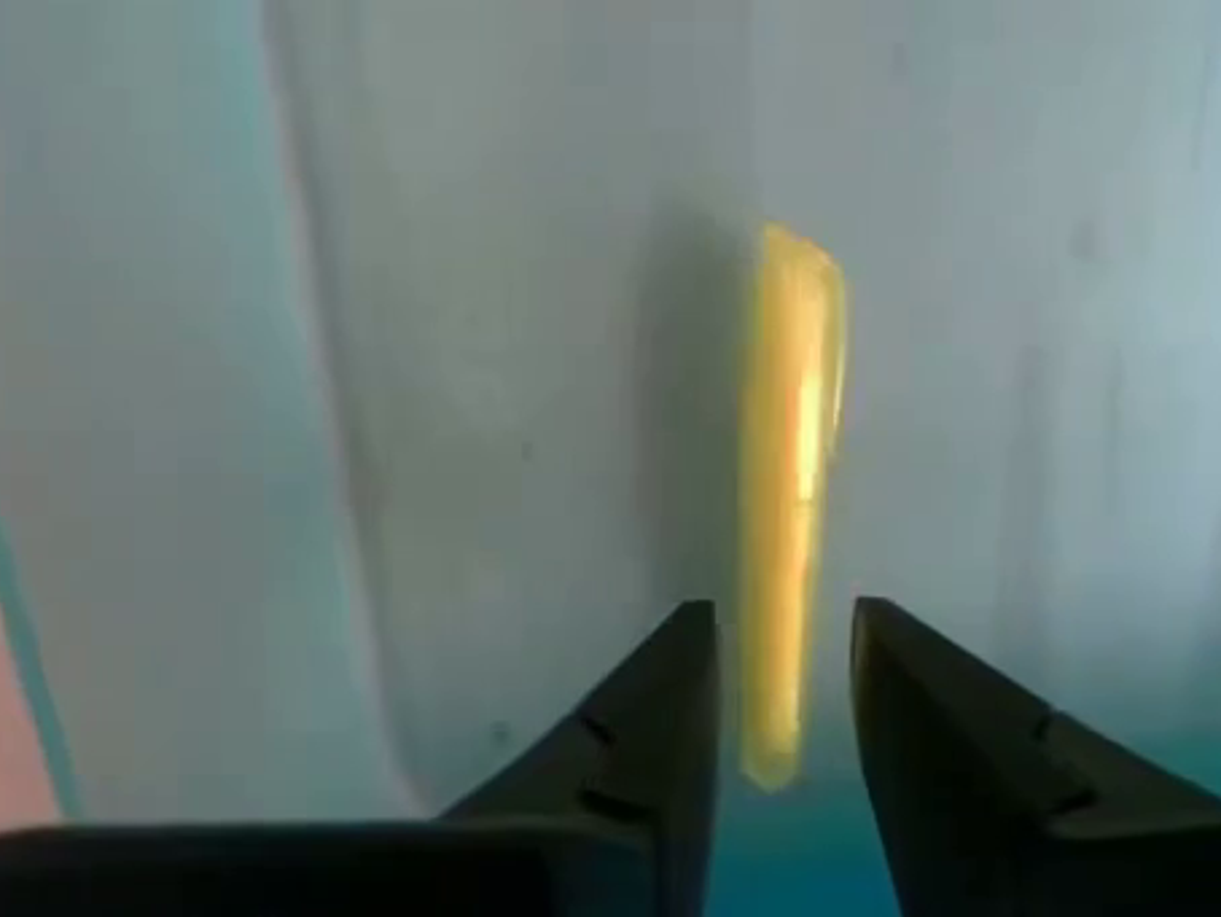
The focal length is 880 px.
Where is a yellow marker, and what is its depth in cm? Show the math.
Pixel: (789, 485)
Opposite edges: (764, 789), (799, 239)
Size in the image = sqrt((799 - 764)**2 + (789 - 239)**2) = 551 px
True size ~ 9.0 cm
Depth = focal length * true size / size in the image = 880 * 9.0 / 551 = 14.4 cm
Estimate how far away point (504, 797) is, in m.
0.06
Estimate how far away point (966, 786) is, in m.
0.07
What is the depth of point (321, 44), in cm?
10.8
